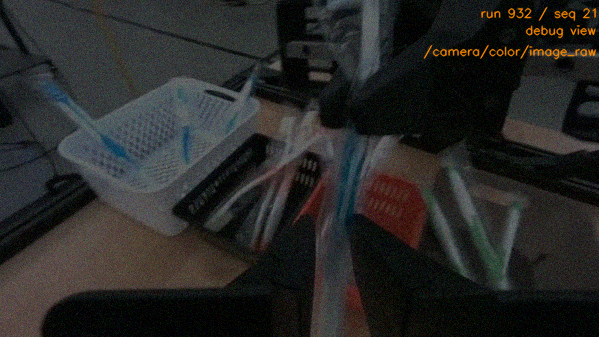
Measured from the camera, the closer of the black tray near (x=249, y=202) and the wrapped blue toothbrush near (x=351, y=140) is the wrapped blue toothbrush.
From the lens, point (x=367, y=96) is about 3.6 inches away.
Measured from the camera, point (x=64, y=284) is 11.6 inches away.
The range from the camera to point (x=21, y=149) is 66.1 inches.
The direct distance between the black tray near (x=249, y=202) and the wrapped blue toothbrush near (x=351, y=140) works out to 9.9 inches.
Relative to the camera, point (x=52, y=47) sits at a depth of 108.6 inches.
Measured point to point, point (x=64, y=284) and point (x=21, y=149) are 76.3 inches apart.
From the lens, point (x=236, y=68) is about 101.4 inches away.
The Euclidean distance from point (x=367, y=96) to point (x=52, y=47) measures 145.7 inches.
